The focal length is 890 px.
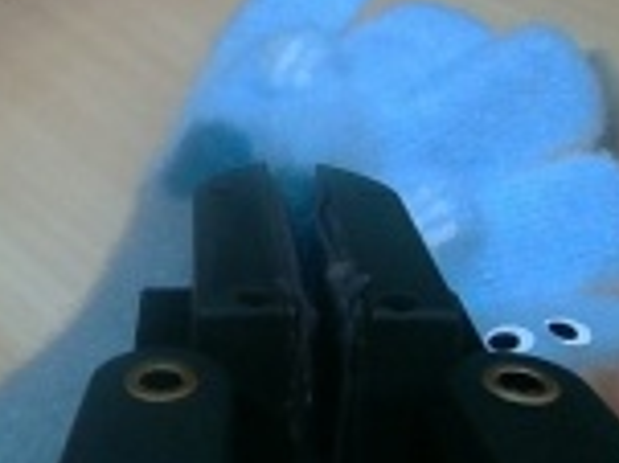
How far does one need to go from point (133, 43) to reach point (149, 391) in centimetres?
29.8

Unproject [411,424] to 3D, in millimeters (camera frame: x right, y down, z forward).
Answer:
(8, 16, 77)

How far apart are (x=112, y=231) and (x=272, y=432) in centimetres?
22.5

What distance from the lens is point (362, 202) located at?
9.2 centimetres

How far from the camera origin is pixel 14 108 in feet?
1.049

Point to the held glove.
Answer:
(416,124)

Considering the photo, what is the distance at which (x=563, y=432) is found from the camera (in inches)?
2.65

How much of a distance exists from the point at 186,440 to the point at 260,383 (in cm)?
1.3

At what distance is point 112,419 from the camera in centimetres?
6.5

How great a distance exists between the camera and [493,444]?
6.6 cm

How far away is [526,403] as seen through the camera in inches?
2.77

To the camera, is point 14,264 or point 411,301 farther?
point 14,264

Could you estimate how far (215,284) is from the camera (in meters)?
0.077

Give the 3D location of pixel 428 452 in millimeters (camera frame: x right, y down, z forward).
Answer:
(9, 18, 75)

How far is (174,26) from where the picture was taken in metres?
0.356

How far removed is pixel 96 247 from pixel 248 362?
0.727 ft
